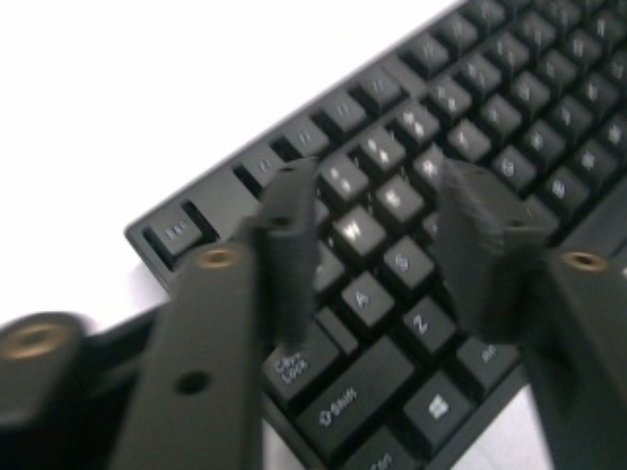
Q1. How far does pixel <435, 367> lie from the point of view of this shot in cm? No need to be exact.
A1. 13 cm

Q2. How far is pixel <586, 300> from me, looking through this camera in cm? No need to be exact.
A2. 6 cm

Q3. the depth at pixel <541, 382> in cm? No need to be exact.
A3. 7 cm

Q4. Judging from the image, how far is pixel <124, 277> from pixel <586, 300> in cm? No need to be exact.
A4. 15 cm

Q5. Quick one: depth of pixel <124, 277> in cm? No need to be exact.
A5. 16 cm

